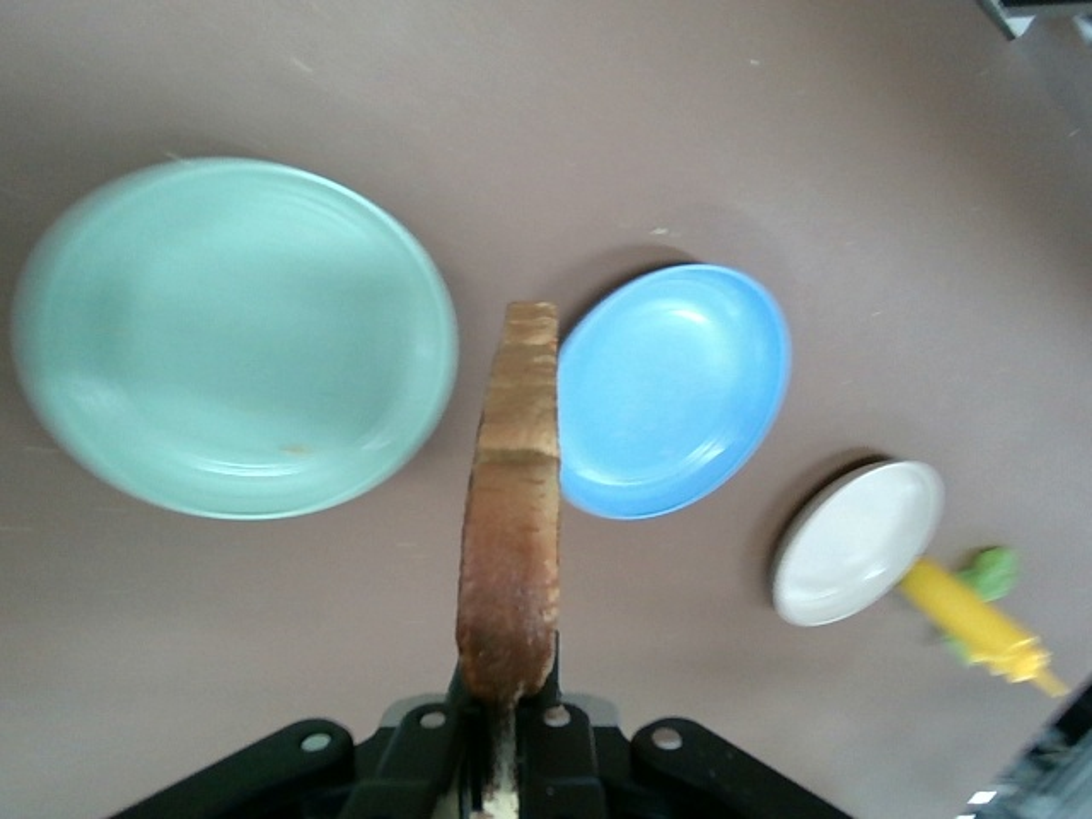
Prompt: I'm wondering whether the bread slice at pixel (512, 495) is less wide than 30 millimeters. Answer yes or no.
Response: yes

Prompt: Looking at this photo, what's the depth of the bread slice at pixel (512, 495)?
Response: 12.3 centimeters, roughly.

